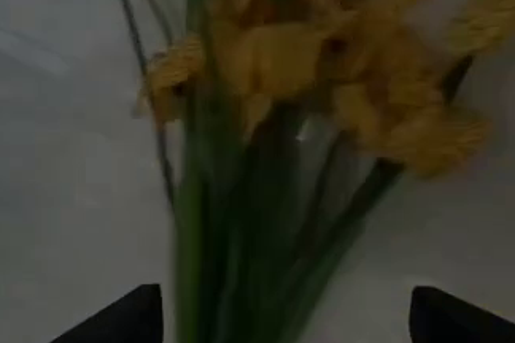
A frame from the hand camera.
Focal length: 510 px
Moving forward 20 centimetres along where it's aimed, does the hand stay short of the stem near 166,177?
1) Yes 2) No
2)
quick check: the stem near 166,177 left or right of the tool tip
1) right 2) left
2)
